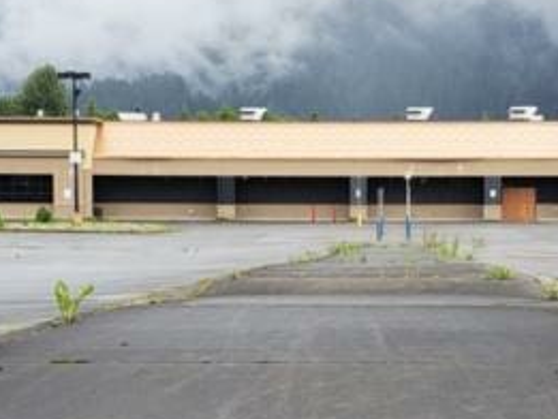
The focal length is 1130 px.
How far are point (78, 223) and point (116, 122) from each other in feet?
67.8

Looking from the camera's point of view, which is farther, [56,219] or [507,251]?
[56,219]

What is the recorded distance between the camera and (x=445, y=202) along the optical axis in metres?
74.4

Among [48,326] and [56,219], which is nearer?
[48,326]

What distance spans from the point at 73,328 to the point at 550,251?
25.7 metres

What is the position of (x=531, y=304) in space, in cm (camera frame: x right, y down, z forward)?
(357, 135, 1602)

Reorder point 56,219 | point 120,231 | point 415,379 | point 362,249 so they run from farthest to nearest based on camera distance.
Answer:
point 56,219 > point 120,231 > point 362,249 > point 415,379

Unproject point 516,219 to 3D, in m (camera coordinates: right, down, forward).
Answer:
(15.25, 0.64, 72.91)

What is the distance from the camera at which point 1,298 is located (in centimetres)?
1801

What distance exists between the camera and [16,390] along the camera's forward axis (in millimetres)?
8632

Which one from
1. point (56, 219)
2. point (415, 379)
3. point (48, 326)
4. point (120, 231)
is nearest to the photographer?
point (415, 379)

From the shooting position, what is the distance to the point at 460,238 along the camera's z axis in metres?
46.0

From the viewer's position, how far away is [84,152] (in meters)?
71.6

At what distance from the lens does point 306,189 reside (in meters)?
74.9

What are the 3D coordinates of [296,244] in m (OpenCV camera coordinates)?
(0.64, 1.35, 42.77)

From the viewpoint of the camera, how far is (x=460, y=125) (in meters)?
75.7

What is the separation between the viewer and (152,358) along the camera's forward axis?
10.4m

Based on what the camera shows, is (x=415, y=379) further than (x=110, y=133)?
No

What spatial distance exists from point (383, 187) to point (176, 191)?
13.7 m

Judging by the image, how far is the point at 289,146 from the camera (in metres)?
74.8

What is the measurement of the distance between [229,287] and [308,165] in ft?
174

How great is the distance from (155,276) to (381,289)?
21.9ft

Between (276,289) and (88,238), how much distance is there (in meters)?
29.7
